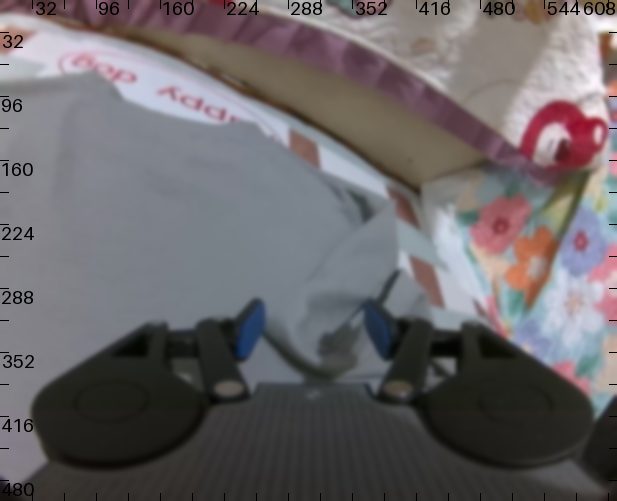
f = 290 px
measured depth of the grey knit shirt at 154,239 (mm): 153
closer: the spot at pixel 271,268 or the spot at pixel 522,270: spot at pixel 271,268
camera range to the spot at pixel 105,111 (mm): 162
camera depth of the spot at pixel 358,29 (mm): 269
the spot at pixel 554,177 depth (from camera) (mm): 419
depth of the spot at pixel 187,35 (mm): 254
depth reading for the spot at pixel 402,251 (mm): 357
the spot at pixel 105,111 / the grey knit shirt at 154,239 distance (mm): 118
